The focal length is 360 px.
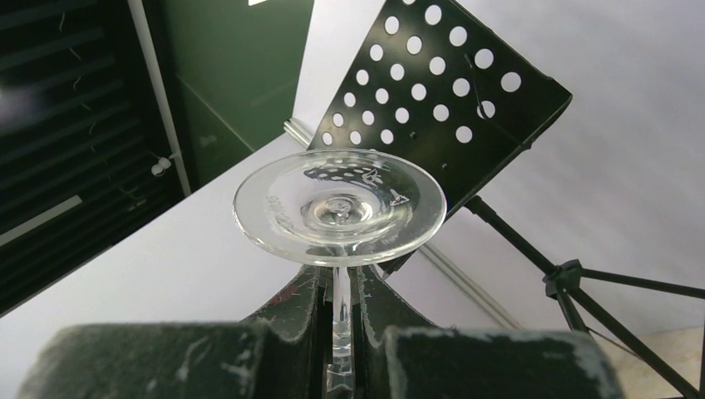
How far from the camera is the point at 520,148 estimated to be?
0.419m

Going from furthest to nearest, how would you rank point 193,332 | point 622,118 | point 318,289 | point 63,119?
point 63,119 > point 622,118 > point 318,289 > point 193,332

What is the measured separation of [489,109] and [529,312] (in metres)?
0.640

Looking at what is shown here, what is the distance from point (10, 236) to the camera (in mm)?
1974

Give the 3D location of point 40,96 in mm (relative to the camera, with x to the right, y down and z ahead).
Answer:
(-1412, -479, 1605)

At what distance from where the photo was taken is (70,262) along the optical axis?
242.3cm

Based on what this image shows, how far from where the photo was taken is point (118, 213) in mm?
2489

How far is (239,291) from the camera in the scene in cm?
82.4

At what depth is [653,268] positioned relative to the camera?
23.61 inches

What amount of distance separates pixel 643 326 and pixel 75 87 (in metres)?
2.288

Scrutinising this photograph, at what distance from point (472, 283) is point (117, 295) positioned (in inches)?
33.32

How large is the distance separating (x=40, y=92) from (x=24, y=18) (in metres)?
0.355

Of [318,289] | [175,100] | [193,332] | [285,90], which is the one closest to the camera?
[193,332]

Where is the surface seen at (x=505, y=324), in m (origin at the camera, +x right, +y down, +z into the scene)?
(0.398, 0.320, 0.932)

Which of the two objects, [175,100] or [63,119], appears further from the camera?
[175,100]

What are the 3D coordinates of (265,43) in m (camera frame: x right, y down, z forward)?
(-0.318, -0.578, 1.304)

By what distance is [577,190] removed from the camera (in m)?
0.616

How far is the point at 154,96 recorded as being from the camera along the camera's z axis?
191.0 cm

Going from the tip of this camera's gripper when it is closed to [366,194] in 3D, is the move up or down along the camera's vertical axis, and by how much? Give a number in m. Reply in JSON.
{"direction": "up", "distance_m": 0.023}

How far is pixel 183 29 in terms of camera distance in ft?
5.306

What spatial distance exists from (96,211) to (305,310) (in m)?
2.802

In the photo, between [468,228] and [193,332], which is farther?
[468,228]

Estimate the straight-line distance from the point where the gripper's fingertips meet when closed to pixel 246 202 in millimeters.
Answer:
49

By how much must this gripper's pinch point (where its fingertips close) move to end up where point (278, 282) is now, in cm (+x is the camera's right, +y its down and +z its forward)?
(-17.2, 17.0, 70.6)

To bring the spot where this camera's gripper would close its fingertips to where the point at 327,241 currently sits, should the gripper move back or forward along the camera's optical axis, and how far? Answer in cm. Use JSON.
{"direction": "back", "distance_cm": 4.3}

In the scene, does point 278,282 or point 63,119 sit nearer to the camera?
point 278,282

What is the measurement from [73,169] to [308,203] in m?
2.455
